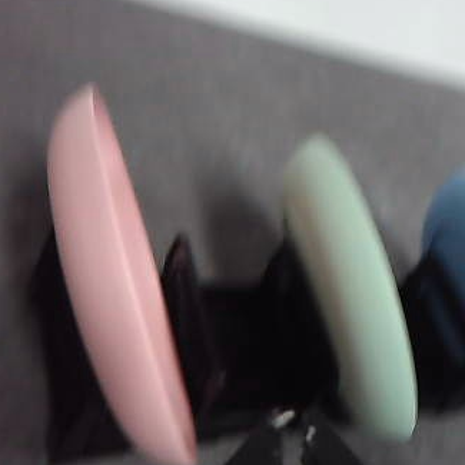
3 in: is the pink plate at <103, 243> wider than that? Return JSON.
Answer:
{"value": false}
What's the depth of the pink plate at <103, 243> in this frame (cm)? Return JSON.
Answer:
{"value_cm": 24.1}
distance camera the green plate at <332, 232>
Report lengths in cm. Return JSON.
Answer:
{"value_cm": 32.9}
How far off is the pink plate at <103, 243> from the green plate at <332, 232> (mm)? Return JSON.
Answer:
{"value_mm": 126}
